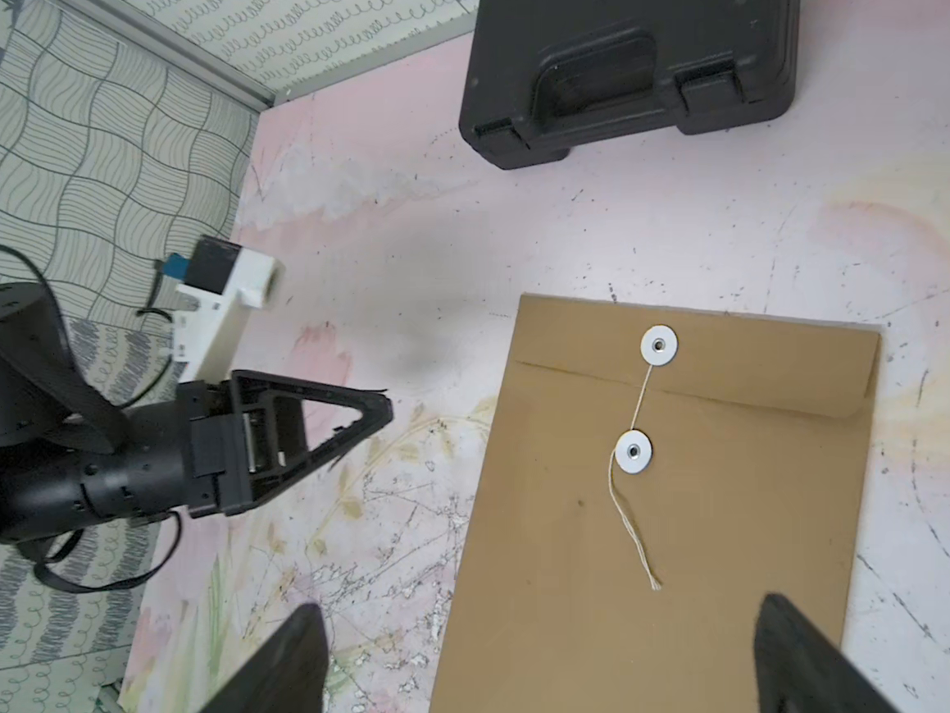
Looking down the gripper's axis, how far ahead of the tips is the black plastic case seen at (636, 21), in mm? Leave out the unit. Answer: 324
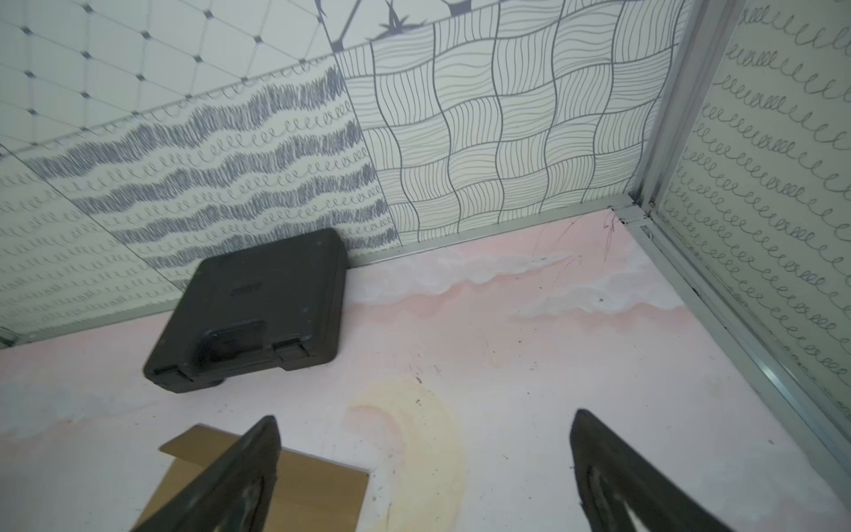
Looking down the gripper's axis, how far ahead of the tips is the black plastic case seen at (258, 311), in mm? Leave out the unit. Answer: 247
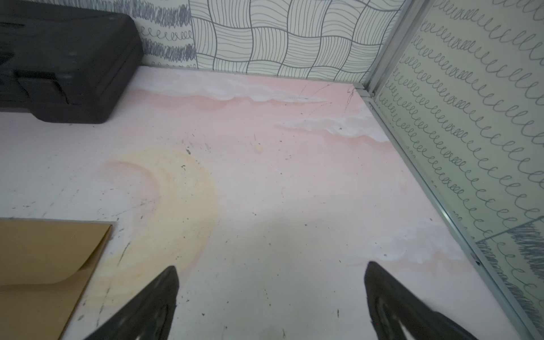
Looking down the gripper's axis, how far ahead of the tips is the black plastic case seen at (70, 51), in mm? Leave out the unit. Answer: 181
